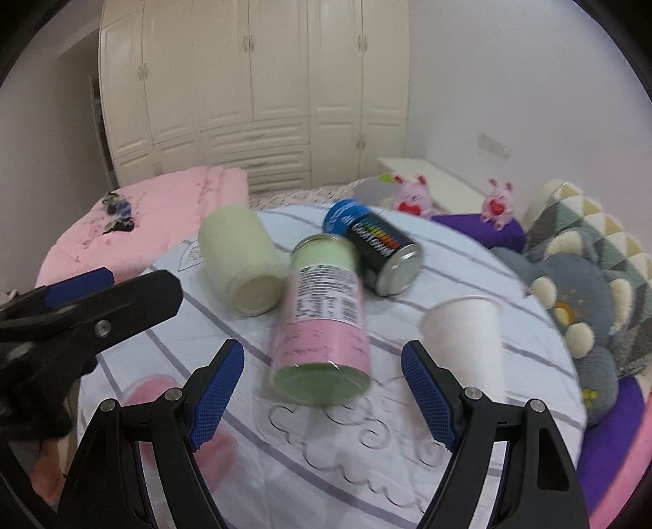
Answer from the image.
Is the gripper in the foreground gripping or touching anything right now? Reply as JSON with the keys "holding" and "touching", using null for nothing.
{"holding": null, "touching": null}
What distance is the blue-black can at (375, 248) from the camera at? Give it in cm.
About 23.3 centimetres from the camera.
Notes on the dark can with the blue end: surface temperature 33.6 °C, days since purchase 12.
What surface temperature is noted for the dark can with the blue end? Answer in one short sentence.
Its noted surface temperature is 33.6 °C.
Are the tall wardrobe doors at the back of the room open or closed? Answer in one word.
Closed
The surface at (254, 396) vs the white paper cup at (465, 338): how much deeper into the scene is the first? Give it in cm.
by 3.1 centimetres
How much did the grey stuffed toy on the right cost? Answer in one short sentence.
The photo doesn't show what the stuffed toy cost.
